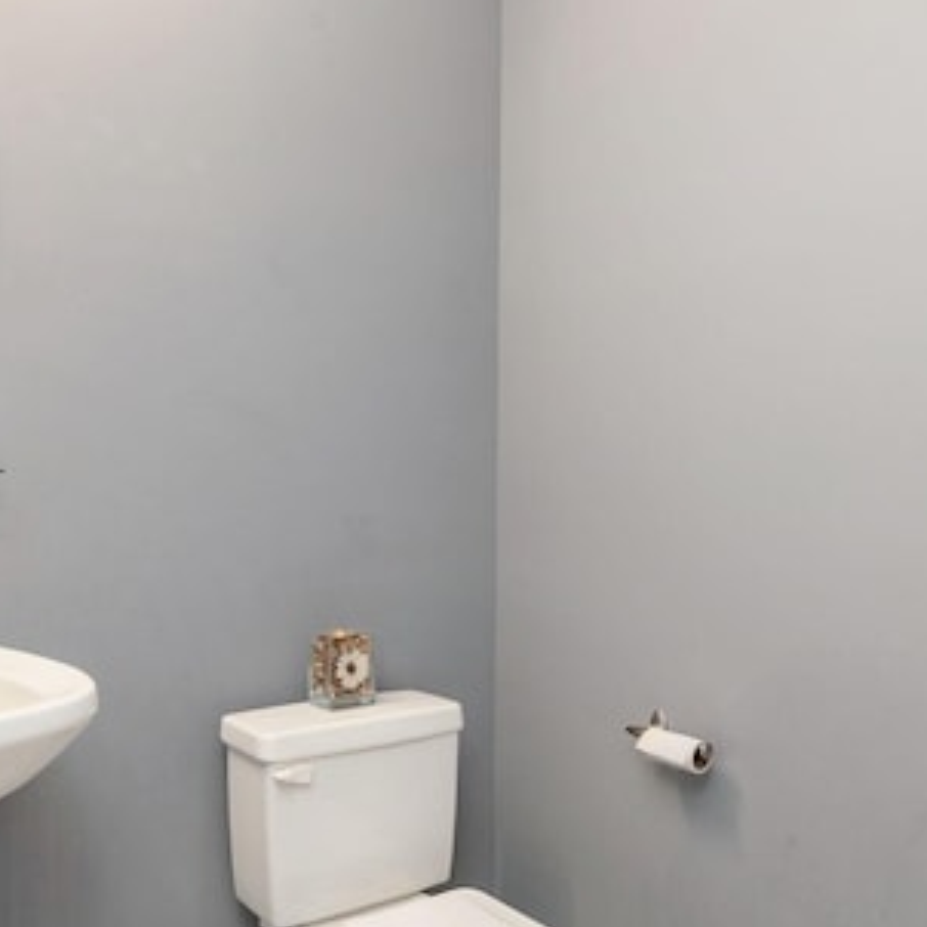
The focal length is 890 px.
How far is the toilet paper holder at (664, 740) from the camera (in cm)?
149.1
